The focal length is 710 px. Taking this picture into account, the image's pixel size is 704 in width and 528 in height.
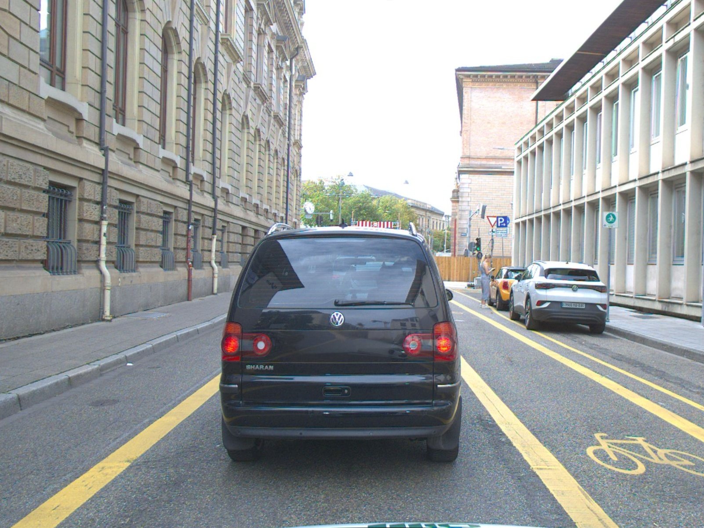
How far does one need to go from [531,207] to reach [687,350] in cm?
2813

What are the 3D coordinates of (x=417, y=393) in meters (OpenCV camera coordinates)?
(0.43, 0.82, 4.69)

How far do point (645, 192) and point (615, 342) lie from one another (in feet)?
33.3

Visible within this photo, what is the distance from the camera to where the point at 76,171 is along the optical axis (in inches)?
545

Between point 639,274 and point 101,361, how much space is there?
1822 cm

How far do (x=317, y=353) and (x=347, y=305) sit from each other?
2.95 metres

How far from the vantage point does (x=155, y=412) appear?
7.26m

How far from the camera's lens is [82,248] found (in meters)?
14.2

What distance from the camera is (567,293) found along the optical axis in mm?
16136

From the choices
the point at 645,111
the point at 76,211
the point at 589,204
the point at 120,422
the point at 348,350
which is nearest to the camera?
the point at 348,350

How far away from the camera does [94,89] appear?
14739 mm

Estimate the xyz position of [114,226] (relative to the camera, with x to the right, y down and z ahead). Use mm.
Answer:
(-5314, -810, 16221)

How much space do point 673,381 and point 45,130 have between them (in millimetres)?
10790

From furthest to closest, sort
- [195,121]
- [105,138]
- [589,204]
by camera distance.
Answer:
[589,204] → [195,121] → [105,138]

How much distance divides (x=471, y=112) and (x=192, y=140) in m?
43.7

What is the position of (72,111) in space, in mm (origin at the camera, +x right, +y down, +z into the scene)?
(-5316, -2768, 13786)

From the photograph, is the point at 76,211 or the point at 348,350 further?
the point at 76,211

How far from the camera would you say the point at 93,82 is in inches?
580

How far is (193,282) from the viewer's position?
22711mm

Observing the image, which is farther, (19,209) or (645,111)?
(645,111)

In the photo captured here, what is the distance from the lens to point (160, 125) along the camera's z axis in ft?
63.6

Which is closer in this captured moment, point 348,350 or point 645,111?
point 348,350

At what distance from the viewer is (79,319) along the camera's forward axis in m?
13.8
